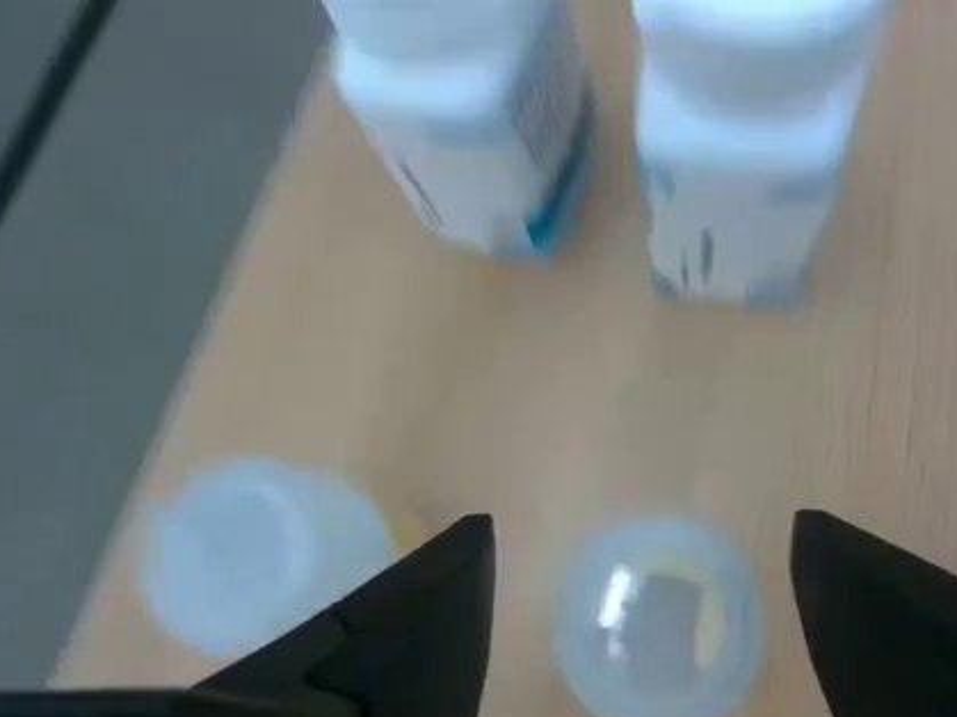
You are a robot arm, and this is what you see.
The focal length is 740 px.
Does the robot need to move its hand up or down, as its camera sees things, to point at the white bottle near <457, 69>?
Answer:
up
hmm, the white bottle near <457, 69>... left of my hand or right?
Answer:
left
How far ahead, along the approach direction, is the white bottle near <457, 69> from the gripper fingers?
Answer:
48 millimeters
